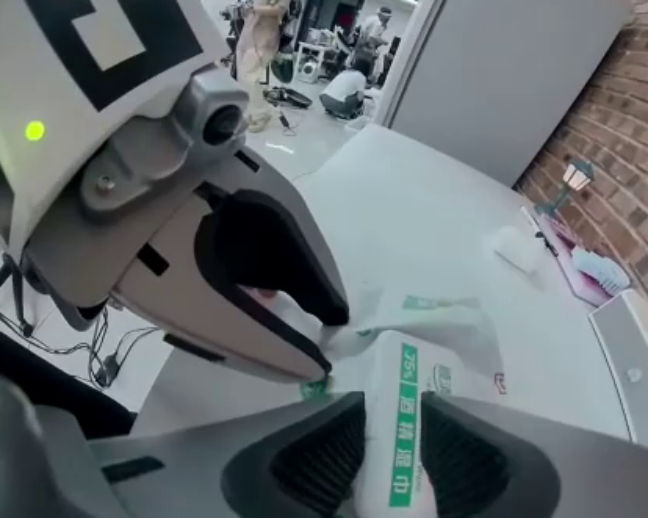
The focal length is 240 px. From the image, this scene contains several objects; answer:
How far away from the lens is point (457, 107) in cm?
58.5

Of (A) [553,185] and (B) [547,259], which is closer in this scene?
(B) [547,259]

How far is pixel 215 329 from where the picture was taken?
0.087 m

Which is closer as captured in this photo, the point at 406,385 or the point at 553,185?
the point at 406,385

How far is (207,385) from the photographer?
132mm

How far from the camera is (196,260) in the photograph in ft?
0.299

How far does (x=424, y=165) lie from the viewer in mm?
441

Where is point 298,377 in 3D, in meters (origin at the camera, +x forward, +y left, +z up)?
(0.107, 0.014, -0.056)

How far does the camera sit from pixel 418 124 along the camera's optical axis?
26.24 inches

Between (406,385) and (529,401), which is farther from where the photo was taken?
(529,401)

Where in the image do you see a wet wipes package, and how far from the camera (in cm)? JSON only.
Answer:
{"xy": [395, 413], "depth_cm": 9.2}

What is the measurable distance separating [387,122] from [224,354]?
808 millimetres

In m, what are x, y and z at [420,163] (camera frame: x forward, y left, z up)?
(0.441, -0.186, 0.200)

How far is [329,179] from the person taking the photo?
0.321 m

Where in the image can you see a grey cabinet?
(511, 22)

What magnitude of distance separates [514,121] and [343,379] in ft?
2.817

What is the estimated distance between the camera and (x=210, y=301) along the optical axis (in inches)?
3.53

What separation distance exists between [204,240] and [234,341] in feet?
0.135

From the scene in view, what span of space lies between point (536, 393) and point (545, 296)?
16.5cm
